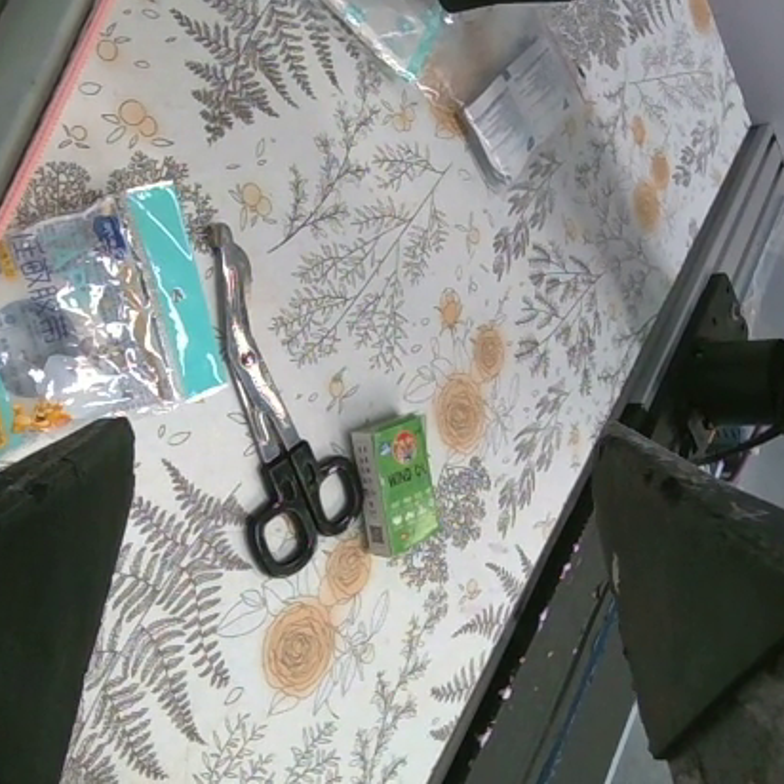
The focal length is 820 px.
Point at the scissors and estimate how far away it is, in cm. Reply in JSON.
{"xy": [294, 470], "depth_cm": 34.8}
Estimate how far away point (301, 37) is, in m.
0.37
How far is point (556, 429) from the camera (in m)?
0.49
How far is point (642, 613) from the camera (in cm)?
11.9
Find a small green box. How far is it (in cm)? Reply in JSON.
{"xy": [389, 446], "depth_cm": 37.1}
